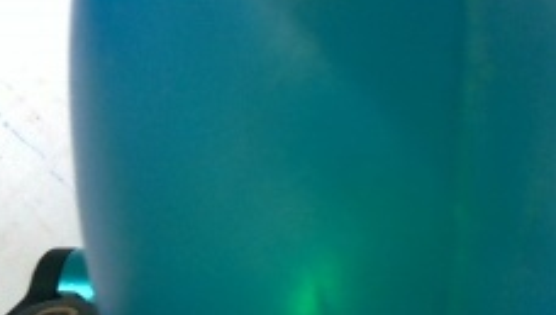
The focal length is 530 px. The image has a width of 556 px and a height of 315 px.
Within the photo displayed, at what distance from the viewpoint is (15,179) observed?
0.210 meters

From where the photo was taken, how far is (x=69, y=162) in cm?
21.3

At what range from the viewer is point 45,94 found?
0.745 feet

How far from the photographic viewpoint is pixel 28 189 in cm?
20.7

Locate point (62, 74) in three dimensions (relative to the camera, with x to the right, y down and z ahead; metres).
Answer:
(-0.093, -0.036, 0.231)

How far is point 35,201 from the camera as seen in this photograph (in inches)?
8.08

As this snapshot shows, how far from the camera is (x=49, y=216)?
0.664 ft

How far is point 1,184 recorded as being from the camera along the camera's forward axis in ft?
0.685

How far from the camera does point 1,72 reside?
233 millimetres

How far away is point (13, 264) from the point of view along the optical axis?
19.4 cm
